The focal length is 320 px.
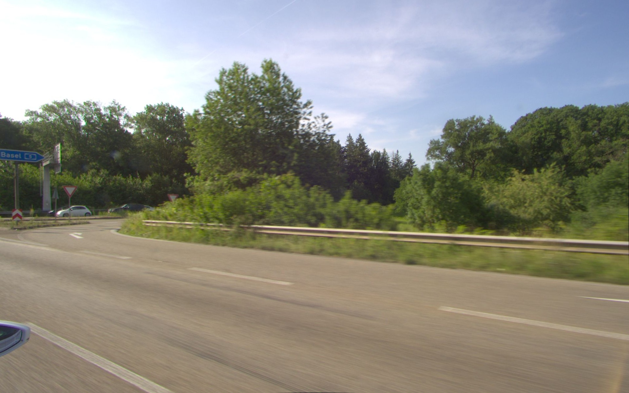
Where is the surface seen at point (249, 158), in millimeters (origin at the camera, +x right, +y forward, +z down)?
(-4416, 21602, -2841)

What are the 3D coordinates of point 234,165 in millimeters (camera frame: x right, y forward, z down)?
(-5406, 21727, -2393)

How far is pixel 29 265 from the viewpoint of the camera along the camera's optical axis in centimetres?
817

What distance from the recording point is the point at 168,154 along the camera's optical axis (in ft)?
245

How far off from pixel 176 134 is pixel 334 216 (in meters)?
70.4

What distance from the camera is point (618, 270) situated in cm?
672

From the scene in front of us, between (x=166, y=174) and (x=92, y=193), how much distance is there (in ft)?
79.5

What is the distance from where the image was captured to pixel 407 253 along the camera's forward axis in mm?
8877

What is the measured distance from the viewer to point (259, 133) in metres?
20.4

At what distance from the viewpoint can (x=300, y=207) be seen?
13532 mm

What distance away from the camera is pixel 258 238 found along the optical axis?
40.4 ft

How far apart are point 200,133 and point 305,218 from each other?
496 inches

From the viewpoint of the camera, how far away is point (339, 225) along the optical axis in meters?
12.6

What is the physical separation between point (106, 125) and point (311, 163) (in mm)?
65083

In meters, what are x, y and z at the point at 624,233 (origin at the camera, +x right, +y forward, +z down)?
(8.62, 8.95, 0.84)

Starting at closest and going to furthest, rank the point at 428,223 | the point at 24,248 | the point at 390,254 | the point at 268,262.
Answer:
the point at 268,262 < the point at 390,254 < the point at 24,248 < the point at 428,223

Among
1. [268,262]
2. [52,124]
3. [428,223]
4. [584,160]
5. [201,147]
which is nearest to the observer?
[268,262]

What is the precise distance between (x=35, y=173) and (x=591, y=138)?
114272 mm

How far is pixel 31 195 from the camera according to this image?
1851 inches

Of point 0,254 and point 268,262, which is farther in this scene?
point 0,254

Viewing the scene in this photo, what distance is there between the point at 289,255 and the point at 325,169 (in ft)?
44.0

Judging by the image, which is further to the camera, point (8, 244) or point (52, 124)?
point (52, 124)

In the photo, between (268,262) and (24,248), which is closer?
(268,262)
